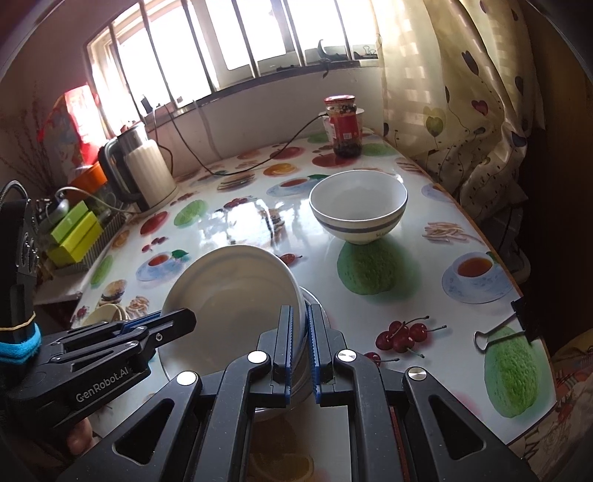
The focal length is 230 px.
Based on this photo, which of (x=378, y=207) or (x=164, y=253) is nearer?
(x=378, y=207)

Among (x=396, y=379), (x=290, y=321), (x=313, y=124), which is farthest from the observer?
(x=313, y=124)

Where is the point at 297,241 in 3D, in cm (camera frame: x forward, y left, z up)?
(30.0, -0.2, 1.3)

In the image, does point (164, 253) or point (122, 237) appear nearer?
point (164, 253)

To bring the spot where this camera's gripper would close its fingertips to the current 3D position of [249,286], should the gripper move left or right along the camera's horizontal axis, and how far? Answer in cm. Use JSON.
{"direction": "left", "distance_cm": 3.5}

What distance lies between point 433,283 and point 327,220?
0.424 feet

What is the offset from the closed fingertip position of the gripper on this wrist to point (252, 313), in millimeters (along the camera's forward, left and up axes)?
(30, 33, -8)

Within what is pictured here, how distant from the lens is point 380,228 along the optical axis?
0.210 m

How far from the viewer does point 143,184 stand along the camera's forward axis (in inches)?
18.38

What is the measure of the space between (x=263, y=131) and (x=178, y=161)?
1.021 feet

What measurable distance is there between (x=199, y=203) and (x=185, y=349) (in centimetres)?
39.1

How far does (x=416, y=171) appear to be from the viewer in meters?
0.363

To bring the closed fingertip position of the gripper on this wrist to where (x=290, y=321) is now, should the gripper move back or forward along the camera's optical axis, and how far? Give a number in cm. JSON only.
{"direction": "back", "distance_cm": 2.3}

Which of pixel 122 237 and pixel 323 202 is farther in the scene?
pixel 122 237

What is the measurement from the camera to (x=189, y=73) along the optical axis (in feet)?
1.606

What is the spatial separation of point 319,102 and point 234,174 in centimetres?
33.3

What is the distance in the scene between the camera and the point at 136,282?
0.324 m

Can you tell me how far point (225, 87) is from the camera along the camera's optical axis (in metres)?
0.539

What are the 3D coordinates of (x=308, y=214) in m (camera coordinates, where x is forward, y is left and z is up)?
(0.339, -0.019, 0.057)

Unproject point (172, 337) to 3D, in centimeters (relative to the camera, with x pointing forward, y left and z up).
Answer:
(12.9, 8.3, -5.7)

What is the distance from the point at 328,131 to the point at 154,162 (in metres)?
0.452

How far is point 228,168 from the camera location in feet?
1.934

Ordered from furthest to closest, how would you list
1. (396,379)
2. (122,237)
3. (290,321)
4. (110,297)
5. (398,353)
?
(122,237), (110,297), (398,353), (290,321), (396,379)

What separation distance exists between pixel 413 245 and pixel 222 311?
0.220 m

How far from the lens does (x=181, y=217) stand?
444mm

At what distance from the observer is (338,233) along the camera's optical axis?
0.233 meters

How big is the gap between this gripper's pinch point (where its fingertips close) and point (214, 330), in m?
0.072
